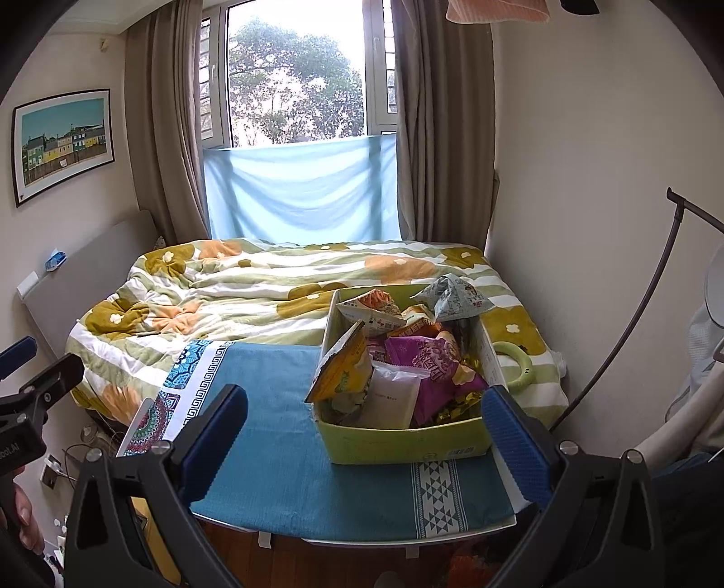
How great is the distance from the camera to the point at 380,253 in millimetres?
1238

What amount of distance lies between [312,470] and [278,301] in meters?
0.76

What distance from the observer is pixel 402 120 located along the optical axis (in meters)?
1.10

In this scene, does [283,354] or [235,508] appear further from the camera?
[283,354]

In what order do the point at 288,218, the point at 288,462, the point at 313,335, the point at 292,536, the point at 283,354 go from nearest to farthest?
the point at 292,536
the point at 288,462
the point at 283,354
the point at 313,335
the point at 288,218

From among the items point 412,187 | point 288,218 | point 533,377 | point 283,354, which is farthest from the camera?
point 288,218

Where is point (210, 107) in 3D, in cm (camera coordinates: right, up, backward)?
(-89.4, 118.2, -111.4)

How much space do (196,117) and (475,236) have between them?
1.74 metres

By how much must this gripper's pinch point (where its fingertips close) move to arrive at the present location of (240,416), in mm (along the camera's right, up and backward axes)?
(-53, -9, 26)

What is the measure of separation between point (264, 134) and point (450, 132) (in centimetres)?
101.7

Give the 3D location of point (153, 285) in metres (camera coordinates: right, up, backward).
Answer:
(-0.958, 0.110, -1.003)

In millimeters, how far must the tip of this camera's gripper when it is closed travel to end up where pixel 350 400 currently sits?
207

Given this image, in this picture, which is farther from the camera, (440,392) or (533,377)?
(533,377)

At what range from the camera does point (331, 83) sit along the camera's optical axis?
1.14 metres

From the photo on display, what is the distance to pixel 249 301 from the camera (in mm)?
1028

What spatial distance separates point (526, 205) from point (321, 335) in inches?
39.39

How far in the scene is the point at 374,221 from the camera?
1594mm

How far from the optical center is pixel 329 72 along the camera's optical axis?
43.20 inches

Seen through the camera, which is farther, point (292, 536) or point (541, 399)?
point (541, 399)

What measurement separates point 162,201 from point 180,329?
93.0 centimetres

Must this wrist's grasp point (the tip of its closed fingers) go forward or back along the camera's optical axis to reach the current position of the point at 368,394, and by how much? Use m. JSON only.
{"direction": "forward", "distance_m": 0.198}

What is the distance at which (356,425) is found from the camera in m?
0.32

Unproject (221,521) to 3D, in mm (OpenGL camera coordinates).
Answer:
(-197, -294, -262)

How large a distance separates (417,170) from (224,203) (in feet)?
3.78

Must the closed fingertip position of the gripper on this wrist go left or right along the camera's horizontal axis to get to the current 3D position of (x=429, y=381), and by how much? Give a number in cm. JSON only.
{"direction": "right", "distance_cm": 8.3}

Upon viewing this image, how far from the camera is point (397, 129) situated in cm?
114.3

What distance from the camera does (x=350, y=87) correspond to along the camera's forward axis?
1.16 meters
